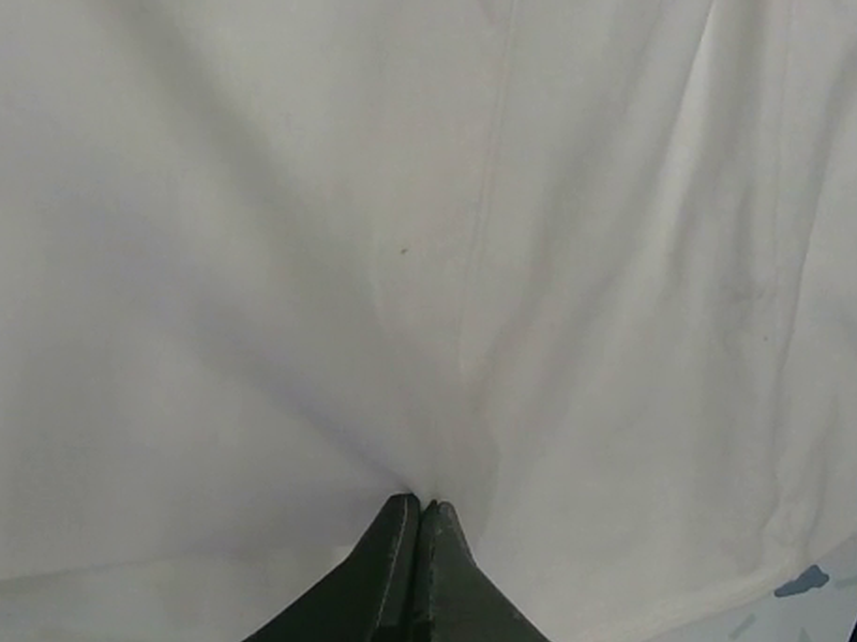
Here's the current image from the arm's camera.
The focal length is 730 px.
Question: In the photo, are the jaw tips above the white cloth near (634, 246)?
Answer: no

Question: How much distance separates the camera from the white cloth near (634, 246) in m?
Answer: 0.196

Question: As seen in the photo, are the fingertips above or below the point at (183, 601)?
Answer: above

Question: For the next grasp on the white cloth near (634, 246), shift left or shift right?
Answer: right

